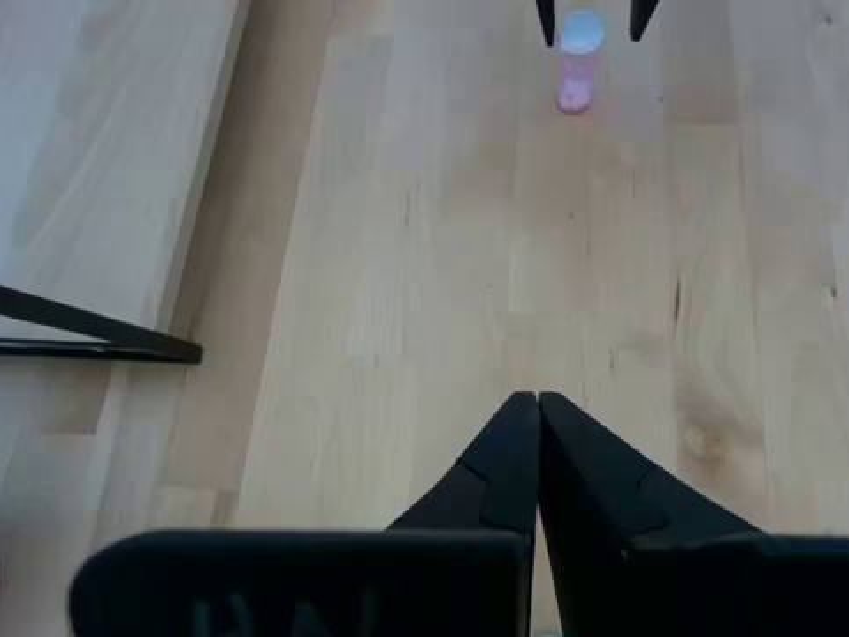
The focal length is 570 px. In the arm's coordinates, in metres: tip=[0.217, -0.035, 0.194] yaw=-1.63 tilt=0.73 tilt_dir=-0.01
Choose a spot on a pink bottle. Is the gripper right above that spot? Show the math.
Pink bottle: pixel (582, 29)
Going straight down, the gripper lands at: (525, 505)
Error right in the image: about 0.039 m
Error up in the image: about 0.250 m
Image right, in the arm's axes = (cos(yaw), sin(yaw)) = (cos(-1.63), sin(-1.63)) = (-0.059, -0.998)
Image up, in the arm's axes = (-sin(yaw), cos(yaw)) = (0.998, -0.059)
Move = error right * image right + error up * image up = 0.039 * (-0.059, -0.998) + 0.250 * (0.998, -0.059) = (0.247, -0.054) m
Goal = tip + move = (0.217, -0.035) + (0.247, -0.054) = (0.464, -0.089) m
Distance to move = sqrt(0.247^2 + (-0.054)^2) = 0.253 m
Lined up (within 0.02 m)? 0.253 >= 0.02, so no
